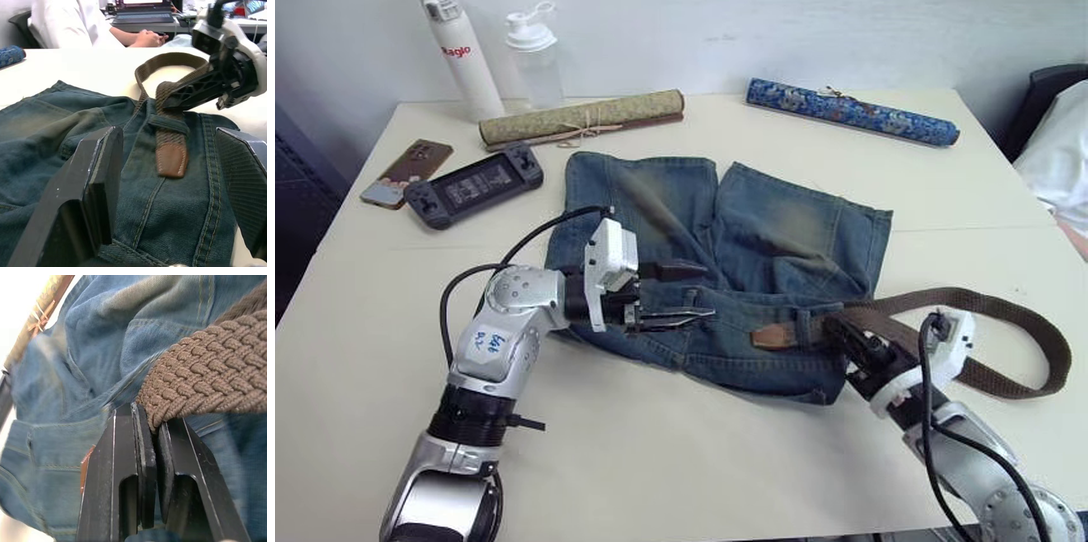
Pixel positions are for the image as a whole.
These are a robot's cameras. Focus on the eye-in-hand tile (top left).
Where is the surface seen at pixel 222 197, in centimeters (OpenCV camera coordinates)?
(7.7, 5.5, 18.4)

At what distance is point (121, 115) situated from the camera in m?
0.32

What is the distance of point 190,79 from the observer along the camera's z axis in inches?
10.01

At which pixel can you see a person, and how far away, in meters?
(78, 23), 0.813 meters

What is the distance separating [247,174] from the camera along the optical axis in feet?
0.22

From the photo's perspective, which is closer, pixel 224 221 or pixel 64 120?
pixel 224 221

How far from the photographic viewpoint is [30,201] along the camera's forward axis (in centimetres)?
20.0

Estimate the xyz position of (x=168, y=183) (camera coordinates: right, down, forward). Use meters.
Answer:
(0.032, 0.046, 0.198)

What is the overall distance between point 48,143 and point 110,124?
0.265ft

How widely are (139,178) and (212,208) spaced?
0.228 feet

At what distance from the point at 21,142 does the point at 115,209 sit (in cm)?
21.1

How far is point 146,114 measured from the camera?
0.900 feet

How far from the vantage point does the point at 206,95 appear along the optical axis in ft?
0.84

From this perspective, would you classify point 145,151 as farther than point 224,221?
Yes

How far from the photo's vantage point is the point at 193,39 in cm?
24.8

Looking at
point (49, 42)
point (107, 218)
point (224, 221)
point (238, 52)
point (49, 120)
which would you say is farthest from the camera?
point (49, 42)

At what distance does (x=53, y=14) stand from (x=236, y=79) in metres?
0.80

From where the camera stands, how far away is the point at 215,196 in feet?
0.60
